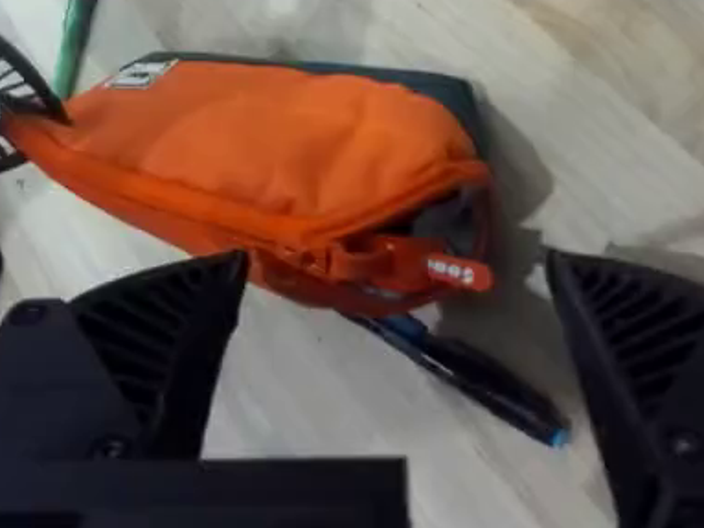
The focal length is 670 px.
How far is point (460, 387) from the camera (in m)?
0.262
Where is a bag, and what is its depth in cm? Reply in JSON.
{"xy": [304, 162], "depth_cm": 21.5}
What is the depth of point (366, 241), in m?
0.205
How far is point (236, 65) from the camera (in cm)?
28.1
